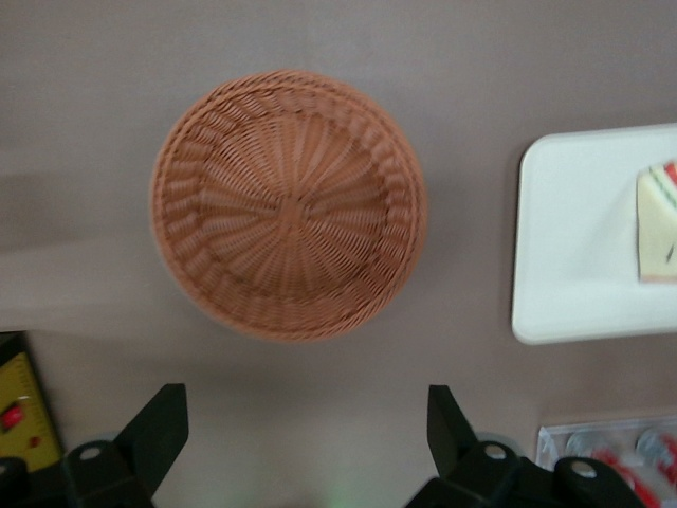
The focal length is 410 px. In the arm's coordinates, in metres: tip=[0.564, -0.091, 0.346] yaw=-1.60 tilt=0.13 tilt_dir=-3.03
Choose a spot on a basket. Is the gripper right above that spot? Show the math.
Basket: at (289, 204)
Where the gripper would land: (323, 221)
Error right in the image ≈ -0.040 m
Error up in the image ≈ 0.020 m
Image right, in the arm's axes = (cos(yaw), sin(yaw)) = (cos(-1.60), sin(-1.60)) = (-0.029, -1.000)
Image up, in the arm's axes = (-sin(yaw), cos(yaw)) = (1.000, -0.029)
Move = error right * image right + error up * image up = -0.040 * (-0.029, -1.000) + 0.020 * (1.000, -0.029) = (0.021, 0.039) m
New position = tip + move = (0.564, -0.091) + (0.021, 0.039) = (0.585, -0.052) m
Length of the move = sqrt(0.021^2 + 0.039^2) = 0.044 m
Lined up (within 0.02 m)? 0.044 >= 0.02, so no
